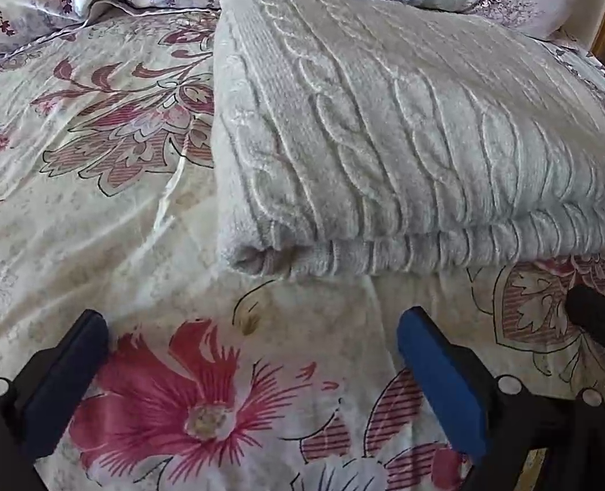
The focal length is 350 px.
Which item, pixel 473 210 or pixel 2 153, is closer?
pixel 473 210

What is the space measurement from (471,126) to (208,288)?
10.1cm

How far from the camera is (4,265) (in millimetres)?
101

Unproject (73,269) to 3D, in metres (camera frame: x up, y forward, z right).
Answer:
(-0.010, 0.107, -0.082)

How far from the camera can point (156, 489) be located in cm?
7.5

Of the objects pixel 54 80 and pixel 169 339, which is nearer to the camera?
pixel 169 339

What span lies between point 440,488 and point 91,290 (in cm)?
13.4

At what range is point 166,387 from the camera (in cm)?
9.3

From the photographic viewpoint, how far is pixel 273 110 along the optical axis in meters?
0.091

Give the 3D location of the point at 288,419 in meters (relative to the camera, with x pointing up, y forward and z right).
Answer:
(-0.051, 0.093, -0.003)

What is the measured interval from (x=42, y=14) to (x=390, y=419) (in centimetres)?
35.5

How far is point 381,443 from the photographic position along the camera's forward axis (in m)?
0.091

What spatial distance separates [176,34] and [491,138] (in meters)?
0.217

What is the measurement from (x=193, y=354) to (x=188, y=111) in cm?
11.9

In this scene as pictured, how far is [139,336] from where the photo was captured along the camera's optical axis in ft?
0.326

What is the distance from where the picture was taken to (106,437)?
0.264 ft

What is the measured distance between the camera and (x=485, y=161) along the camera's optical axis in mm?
100

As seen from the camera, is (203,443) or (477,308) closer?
(203,443)

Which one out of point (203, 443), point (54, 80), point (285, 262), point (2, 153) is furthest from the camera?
point (54, 80)

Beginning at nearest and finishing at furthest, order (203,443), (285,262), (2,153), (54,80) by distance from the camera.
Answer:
1. (203,443)
2. (285,262)
3. (2,153)
4. (54,80)

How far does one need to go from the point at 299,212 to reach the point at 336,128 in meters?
0.026

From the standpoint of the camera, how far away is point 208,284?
0.368ft

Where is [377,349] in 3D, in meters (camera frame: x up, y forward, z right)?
(-0.033, 0.107, 0.024)
